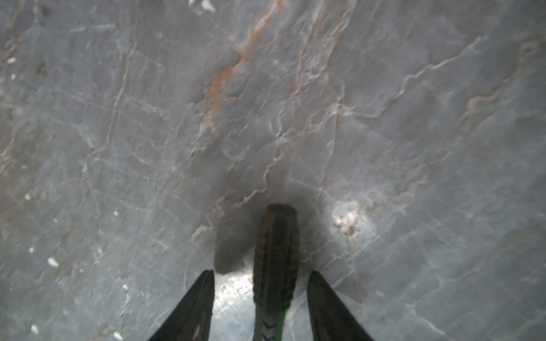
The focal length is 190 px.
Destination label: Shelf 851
How far away from the viewer does point (447, 30) sit, in centimetres? Digits only.
7.3
5 centimeters — is point (229, 31) closer than that to the camera? (Y/N)
N
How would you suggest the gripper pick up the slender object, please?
Centre the fingers on either side of it and close them gently so that it doesn't slip or roll.
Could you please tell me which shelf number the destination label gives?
The destination label gives shelf 851.
How much distance separates the camera from the point at pixel (276, 260), in centimetres? Digits only.
7.8
Of the two, point (483, 20) and point (381, 286), which one is farther back?
point (381, 286)
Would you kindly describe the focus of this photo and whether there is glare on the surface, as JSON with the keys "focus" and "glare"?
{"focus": "soft", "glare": true}
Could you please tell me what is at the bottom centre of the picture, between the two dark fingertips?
A dark, slender object with a ridged end
